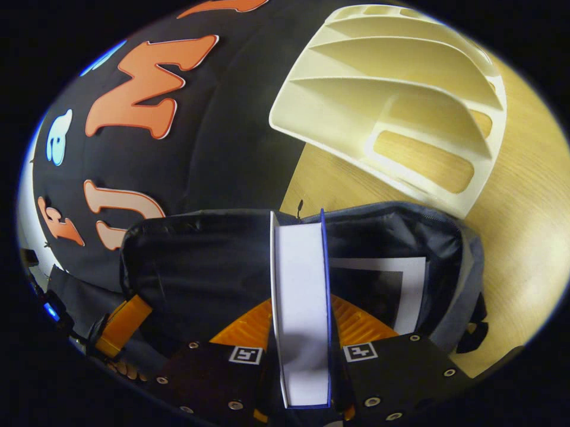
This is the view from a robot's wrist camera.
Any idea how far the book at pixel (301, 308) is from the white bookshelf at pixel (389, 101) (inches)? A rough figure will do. roughly 14 inches
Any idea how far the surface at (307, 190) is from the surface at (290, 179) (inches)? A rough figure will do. roughly 4 inches
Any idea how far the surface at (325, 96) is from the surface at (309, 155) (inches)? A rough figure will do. roughly 12 inches
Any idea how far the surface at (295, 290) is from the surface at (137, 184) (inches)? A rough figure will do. roughly 22 inches
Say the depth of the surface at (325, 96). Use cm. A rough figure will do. roughly 23 centimetres
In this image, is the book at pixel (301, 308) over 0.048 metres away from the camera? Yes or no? yes
